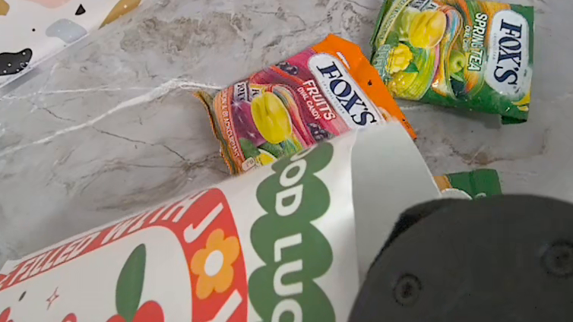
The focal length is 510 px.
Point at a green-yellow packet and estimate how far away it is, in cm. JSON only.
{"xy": [452, 46], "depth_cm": 47.1}
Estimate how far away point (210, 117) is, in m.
0.451
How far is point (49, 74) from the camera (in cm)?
53.4
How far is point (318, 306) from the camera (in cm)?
12.9
